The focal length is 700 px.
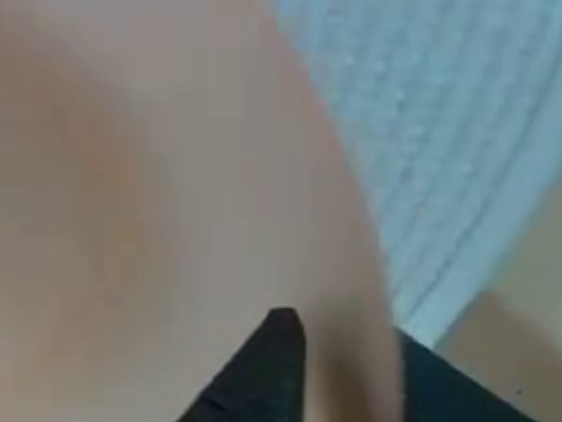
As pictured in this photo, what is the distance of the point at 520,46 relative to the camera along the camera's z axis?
0.12 metres

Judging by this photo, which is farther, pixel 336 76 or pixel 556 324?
pixel 556 324

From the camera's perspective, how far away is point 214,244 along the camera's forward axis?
5.37 inches

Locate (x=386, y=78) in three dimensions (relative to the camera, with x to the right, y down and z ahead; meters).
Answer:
(0.019, -0.024, 0.125)

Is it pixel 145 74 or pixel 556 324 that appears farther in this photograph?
pixel 556 324

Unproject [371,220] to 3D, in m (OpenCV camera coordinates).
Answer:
(0.018, 0.002, 0.137)

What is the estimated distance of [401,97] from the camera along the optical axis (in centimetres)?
12.6

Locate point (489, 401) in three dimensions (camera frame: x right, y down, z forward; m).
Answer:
(0.022, 0.020, 0.073)

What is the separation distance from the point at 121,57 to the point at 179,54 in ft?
0.03

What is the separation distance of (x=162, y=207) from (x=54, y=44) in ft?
0.12

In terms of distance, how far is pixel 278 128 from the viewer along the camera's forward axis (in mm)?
128

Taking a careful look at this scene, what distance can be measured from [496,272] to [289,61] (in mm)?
63

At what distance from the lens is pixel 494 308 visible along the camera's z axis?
0.15m

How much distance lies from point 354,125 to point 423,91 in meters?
0.01

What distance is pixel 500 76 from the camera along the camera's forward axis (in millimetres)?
126

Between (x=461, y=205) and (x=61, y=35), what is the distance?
0.267ft

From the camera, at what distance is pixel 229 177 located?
13.2cm

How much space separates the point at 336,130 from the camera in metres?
0.13

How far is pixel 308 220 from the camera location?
135 millimetres

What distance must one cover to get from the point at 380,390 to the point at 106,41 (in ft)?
0.25
